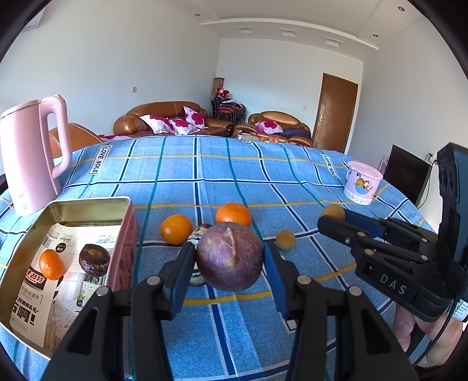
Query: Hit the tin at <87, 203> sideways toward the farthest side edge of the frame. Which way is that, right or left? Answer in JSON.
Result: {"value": "right"}
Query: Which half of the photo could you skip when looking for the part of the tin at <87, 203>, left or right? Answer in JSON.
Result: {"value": "right"}
